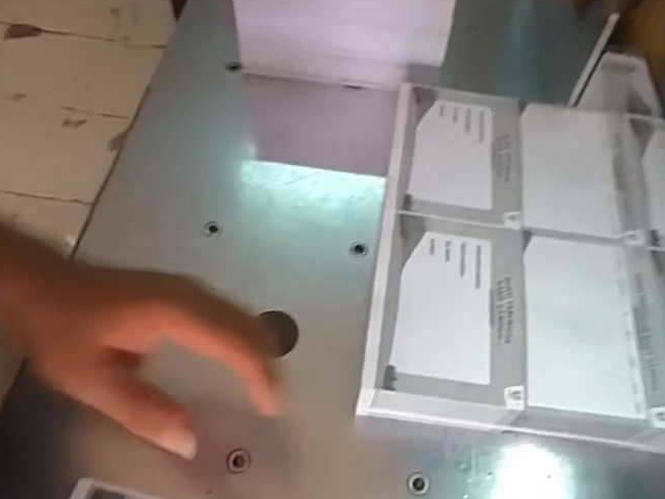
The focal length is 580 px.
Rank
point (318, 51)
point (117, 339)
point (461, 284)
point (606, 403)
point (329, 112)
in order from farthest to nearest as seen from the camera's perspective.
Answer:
point (329, 112)
point (318, 51)
point (461, 284)
point (606, 403)
point (117, 339)

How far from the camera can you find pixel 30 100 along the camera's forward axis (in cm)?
179.2

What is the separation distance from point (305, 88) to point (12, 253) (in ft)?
1.281

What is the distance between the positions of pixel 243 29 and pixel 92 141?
1280mm

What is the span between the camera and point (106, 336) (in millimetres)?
301

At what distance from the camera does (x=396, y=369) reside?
414mm

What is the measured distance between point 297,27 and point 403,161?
0.183 meters

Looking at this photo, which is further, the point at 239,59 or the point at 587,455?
the point at 239,59

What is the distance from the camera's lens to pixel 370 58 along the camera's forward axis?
600 mm

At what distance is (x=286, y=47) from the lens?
23.71 inches

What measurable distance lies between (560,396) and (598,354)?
0.160ft

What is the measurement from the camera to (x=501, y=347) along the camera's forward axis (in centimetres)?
42.6

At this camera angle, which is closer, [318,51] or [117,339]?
[117,339]

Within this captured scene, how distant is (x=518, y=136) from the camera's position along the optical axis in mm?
528

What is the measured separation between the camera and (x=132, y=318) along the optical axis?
0.993 feet

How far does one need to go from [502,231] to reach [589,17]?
250mm

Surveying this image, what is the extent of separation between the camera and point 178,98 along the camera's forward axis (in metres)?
0.681

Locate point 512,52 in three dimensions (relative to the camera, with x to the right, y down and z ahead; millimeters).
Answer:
(234, -255, 725)

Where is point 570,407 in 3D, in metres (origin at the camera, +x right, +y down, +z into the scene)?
(0.170, 0.113, 0.402)

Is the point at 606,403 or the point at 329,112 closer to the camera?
the point at 606,403

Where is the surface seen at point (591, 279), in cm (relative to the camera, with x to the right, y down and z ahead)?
(21.1, 2.4, 45.4)

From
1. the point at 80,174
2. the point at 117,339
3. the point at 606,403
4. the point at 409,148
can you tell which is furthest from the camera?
the point at 80,174

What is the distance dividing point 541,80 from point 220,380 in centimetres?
54.7
